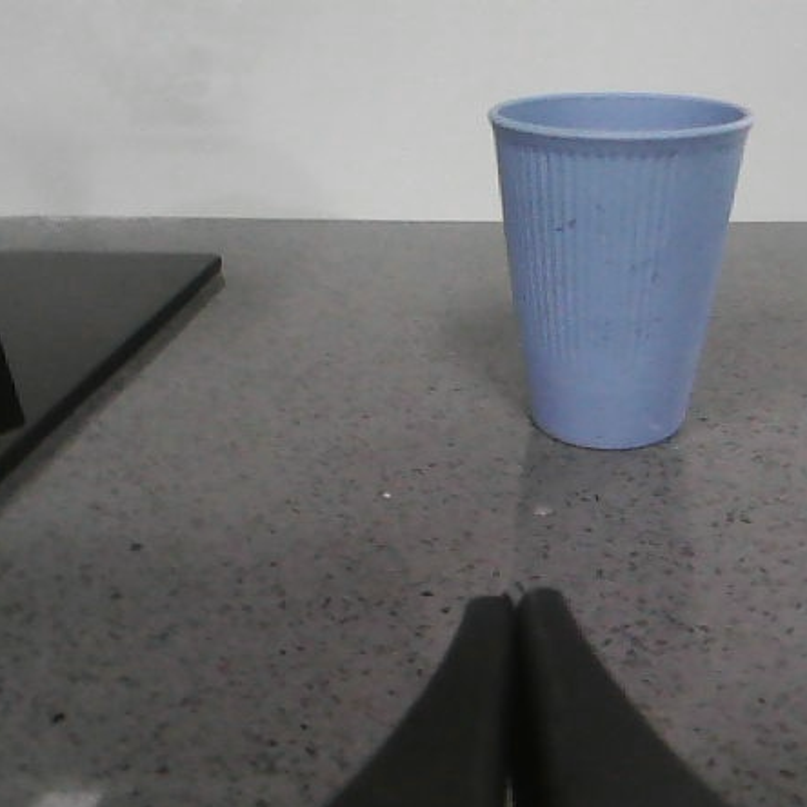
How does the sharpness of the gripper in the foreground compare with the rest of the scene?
The gripper is blurry, while the scene beyond it is in clearer focus.
Left or right: where is the pale blue cup @ (620,264) relative to the jaws? Answer in a sentence.
To reach the pale blue cup @ (620,264), the hand has to go right.
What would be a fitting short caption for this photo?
Blue cup on a speckled counter
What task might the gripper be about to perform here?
It may be about to approach and pick up the cup, though it isn't holding anything yet.
Estimate how much forward motion is left before the fingertips draw even with the pale blue cup @ (620,264). (in millimeters) Answer in a sentence.
Looking down the gripper's axis, the fingertips are behind the pale blue cup @ (620,264) by 169 millimeters.
